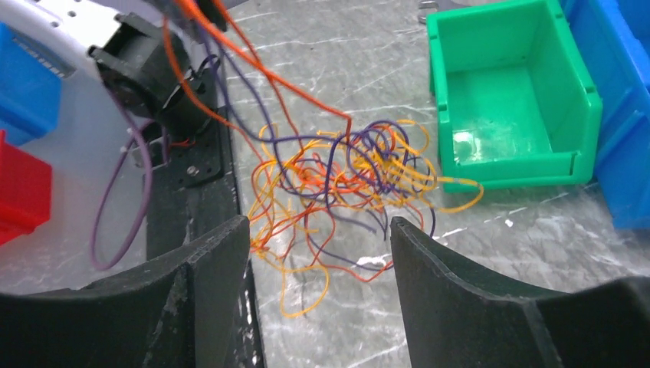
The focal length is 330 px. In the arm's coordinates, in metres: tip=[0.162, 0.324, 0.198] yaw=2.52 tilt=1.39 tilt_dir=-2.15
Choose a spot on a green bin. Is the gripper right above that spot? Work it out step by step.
Green bin: pixel (517, 100)
Going straight down, the gripper lands at: (374, 298)
Gap right in the image ≈ 0.170 m
Gap up in the image ≈ 0.198 m
Image right, in the arm's axes = (cos(yaw), sin(yaw)) = (cos(2.52), sin(2.52)) = (-0.813, 0.582)
Image up, in the arm's axes = (-sin(yaw), cos(yaw)) = (-0.582, -0.813)
Move = gap right * image right + gap up * image up = 0.170 * (-0.813, 0.582) + 0.198 * (-0.582, -0.813) = (-0.253, -0.062) m
Goal = tip + move = (0.162, 0.324) + (-0.253, -0.062) = (-0.091, 0.262) m
Distance to move = sqrt((-0.253)^2 + (-0.062)^2) = 0.260 m
Lined up (within 0.02 m)? 0.260 >= 0.02, so no
